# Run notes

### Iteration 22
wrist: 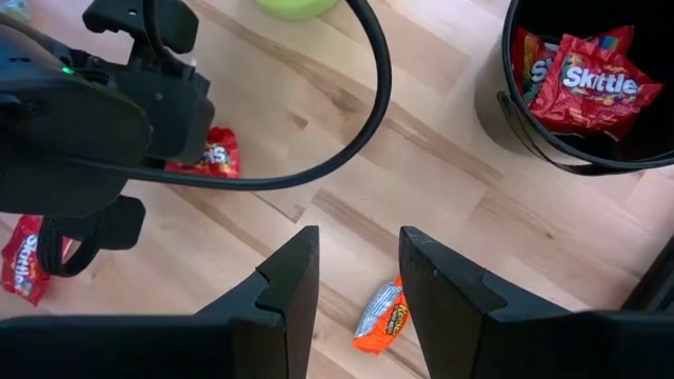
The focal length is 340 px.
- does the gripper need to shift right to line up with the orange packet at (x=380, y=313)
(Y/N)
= Y

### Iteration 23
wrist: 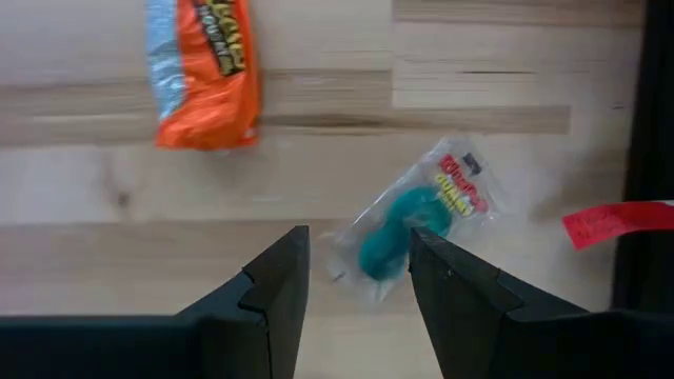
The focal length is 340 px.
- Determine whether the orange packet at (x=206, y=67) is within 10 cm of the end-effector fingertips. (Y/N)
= Y
